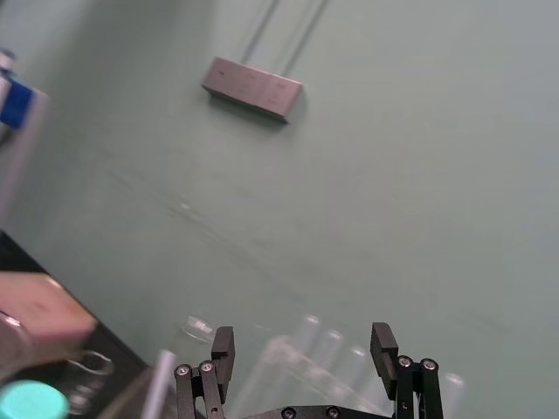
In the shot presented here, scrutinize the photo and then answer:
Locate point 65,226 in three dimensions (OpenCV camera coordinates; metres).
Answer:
(-0.636, 0.033, 0.996)

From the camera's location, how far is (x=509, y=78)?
0.658 meters

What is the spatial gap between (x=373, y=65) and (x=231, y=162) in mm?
394

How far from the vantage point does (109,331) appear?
53.7 cm

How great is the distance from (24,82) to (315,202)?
1.180m

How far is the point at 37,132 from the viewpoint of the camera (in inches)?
44.52

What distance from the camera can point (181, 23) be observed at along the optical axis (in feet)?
3.273

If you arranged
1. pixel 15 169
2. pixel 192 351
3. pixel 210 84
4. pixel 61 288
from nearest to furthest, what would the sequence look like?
pixel 192 351 → pixel 61 288 → pixel 15 169 → pixel 210 84

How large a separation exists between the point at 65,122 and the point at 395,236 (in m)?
1.063

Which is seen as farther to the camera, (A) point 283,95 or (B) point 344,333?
(A) point 283,95

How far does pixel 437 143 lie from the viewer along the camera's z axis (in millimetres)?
680

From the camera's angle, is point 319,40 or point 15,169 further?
point 319,40

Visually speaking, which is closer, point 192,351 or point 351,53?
point 192,351

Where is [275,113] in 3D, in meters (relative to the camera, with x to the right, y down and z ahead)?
(-0.017, -0.233, 0.785)

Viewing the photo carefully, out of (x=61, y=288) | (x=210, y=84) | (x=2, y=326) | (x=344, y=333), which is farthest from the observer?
(x=210, y=84)

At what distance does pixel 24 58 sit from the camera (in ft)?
4.065

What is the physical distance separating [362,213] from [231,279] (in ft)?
1.063

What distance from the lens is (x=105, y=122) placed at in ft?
3.360

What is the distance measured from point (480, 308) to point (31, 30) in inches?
65.87

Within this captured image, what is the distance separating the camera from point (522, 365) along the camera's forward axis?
0.561 m

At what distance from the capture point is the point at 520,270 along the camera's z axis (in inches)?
23.21

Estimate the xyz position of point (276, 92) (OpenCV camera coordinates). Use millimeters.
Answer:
(-15, -286, 797)

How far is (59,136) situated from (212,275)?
0.733 meters
